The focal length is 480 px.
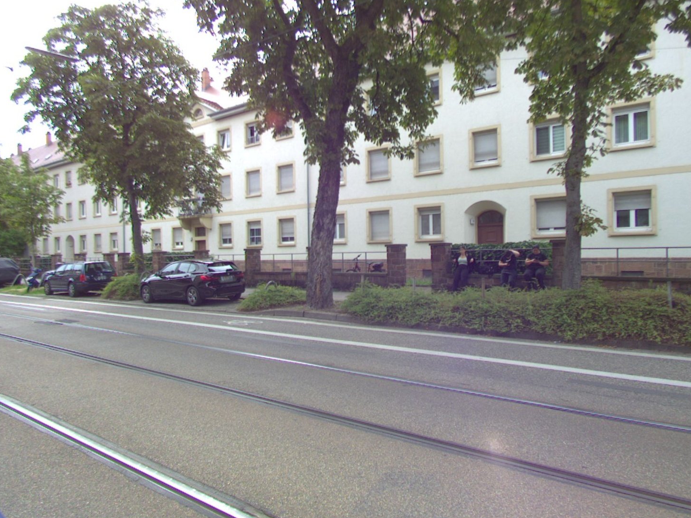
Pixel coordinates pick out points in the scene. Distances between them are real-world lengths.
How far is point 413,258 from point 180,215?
17.7 metres

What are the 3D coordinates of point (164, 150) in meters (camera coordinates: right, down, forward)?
(-6.45, -3.78, 16.90)

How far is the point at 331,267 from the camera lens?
12.5 metres

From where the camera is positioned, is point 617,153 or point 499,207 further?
point 499,207

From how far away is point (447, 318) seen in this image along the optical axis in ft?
31.1

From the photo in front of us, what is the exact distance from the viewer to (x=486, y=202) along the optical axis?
20.4 meters

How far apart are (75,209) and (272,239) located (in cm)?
2564

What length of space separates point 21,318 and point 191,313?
13.3ft

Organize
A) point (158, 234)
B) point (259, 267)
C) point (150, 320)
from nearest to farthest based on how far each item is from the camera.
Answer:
point (150, 320) → point (259, 267) → point (158, 234)

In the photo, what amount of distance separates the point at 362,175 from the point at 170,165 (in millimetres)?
10187

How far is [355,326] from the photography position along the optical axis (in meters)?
9.99

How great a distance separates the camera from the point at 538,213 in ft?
62.5

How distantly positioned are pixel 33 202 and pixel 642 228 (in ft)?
89.0

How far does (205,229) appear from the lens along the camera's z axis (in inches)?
1310

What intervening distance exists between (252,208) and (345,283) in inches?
539

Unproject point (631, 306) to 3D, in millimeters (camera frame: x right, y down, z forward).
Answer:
(4715, 761, 7903)

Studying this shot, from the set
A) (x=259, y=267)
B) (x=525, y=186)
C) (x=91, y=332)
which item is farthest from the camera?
(x=259, y=267)

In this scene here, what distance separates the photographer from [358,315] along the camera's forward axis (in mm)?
10704

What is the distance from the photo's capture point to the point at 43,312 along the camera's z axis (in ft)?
43.4

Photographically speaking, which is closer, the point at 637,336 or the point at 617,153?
the point at 637,336

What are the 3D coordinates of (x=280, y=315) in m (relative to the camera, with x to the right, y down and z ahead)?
(-1.65, 1.38, 12.04)

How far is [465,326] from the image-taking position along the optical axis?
9133 mm

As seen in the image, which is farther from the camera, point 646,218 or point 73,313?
point 646,218
